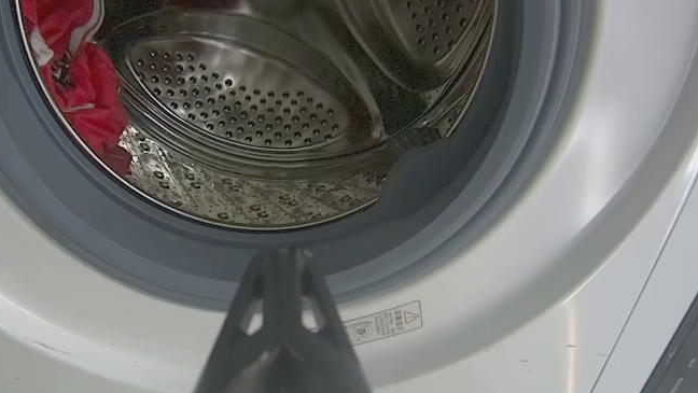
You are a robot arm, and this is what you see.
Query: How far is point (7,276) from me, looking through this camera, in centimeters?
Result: Around 34.5 centimeters.
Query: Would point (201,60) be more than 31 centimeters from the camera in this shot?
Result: Yes.
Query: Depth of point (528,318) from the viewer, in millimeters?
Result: Around 362 millimeters.
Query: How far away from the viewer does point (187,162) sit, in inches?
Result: Around 26.8 inches.
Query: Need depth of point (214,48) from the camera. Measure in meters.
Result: Around 0.659 meters.
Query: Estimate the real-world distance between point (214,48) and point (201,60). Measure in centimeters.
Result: Around 2.3 centimeters.
